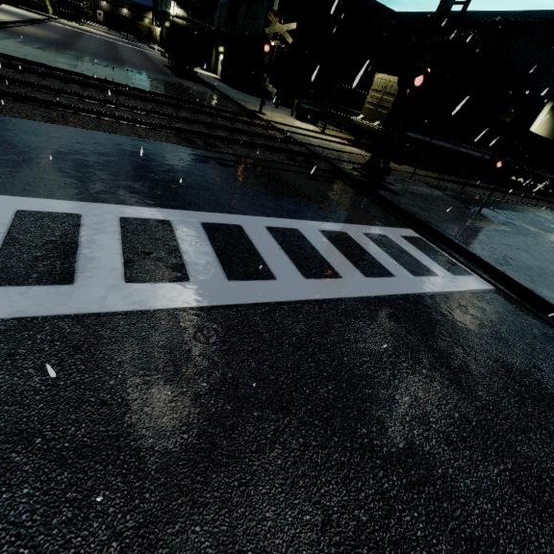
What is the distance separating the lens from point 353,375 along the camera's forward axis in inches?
150

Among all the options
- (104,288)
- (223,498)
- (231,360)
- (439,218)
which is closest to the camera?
(223,498)

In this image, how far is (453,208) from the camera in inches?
492

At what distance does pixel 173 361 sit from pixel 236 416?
874 millimetres

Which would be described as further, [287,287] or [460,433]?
[287,287]

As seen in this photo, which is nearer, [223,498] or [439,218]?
[223,498]

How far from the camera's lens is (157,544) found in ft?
6.65

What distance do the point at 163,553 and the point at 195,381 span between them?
1324 millimetres

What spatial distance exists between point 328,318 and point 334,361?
2.66ft

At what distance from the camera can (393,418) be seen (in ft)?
11.3

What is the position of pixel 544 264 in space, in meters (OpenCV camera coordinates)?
(8.01, -0.40, 9.49)

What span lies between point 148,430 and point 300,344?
2.00 metres

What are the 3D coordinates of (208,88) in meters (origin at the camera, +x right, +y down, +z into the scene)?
(-6.11, -16.70, 26.82)

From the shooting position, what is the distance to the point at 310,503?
8.24 ft

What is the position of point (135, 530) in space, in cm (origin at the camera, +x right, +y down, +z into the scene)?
(-95, 170, 205)

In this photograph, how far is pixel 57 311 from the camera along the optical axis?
3.27 m

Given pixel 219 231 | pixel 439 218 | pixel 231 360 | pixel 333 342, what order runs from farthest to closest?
pixel 439 218 > pixel 219 231 > pixel 333 342 > pixel 231 360

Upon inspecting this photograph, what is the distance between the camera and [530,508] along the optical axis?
3.07 metres

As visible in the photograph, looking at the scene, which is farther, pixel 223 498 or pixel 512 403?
pixel 512 403

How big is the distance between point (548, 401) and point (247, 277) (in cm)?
468

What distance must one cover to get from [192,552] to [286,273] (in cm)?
381

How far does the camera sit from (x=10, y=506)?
195 centimetres

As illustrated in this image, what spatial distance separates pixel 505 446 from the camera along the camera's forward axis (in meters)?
3.60
